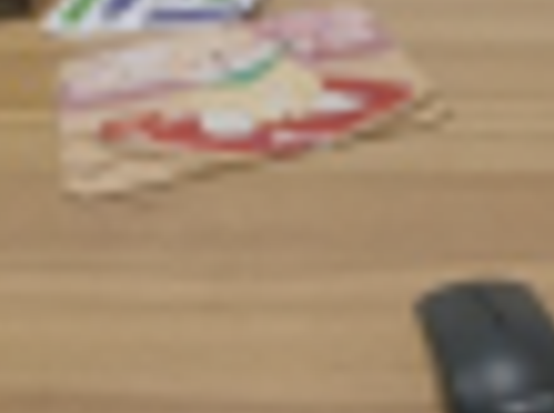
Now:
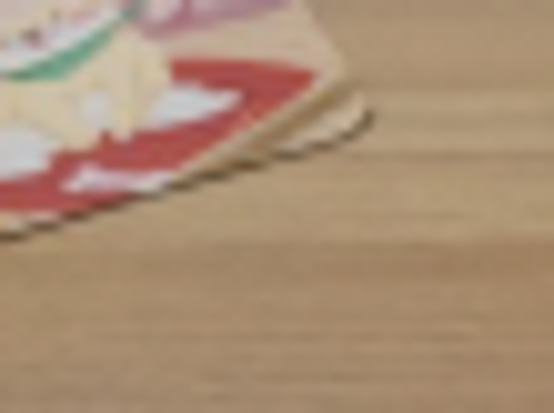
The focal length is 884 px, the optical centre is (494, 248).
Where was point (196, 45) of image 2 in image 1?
[334, 69]
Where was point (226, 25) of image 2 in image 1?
[351, 58]
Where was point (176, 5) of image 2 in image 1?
[313, 44]
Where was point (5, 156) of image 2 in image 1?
[223, 123]
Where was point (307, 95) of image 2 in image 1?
[409, 99]
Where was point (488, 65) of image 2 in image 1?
[514, 88]
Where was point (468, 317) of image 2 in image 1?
[506, 204]
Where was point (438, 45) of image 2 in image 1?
[484, 76]
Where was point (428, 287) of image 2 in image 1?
[484, 191]
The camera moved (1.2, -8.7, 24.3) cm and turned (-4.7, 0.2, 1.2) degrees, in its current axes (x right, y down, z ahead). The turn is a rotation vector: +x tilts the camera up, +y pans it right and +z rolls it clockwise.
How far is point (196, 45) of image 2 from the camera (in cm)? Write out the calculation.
Same point in image 1: (334, 69)
Lens distortion: too large to triangulate
Estimated depth ≈ 37.2 cm
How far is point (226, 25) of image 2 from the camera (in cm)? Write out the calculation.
Same point in image 1: (351, 58)
Lens distortion: too large to triangulate
Estimated depth ≈ 38.4 cm
